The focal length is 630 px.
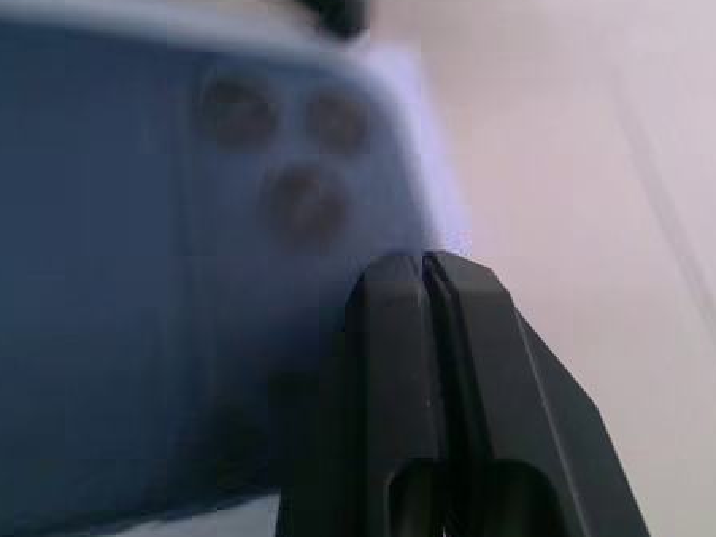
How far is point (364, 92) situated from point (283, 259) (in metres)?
0.040

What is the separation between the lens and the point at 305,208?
0.101 m

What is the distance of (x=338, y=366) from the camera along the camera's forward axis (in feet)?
0.218

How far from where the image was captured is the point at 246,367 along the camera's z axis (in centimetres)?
8.6

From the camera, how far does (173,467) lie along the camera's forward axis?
7.7 centimetres

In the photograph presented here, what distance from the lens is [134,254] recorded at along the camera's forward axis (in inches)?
3.40

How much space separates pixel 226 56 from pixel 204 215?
31mm

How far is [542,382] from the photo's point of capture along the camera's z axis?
6.6 cm

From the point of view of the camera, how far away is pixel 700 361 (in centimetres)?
16.3

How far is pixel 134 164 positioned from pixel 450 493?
0.063m

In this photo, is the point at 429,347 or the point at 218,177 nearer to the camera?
the point at 429,347

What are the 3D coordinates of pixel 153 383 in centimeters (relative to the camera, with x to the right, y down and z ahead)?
(-2.6, 1.5, 8.1)

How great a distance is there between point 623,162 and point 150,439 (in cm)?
15.3

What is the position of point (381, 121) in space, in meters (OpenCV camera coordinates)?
(0.004, -0.028, 0.116)

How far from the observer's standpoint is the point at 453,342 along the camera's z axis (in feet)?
0.224

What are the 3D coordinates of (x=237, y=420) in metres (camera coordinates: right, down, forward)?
(-0.016, 0.020, 0.082)

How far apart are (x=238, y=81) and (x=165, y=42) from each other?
0.013 m

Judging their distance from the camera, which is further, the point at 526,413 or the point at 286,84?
the point at 286,84

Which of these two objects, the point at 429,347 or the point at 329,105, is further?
the point at 329,105

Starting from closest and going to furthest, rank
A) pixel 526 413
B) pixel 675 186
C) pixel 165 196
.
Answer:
pixel 526 413 < pixel 165 196 < pixel 675 186

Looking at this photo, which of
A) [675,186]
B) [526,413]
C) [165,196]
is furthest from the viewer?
[675,186]

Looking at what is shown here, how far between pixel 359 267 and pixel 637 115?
0.445ft

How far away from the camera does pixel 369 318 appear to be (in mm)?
70
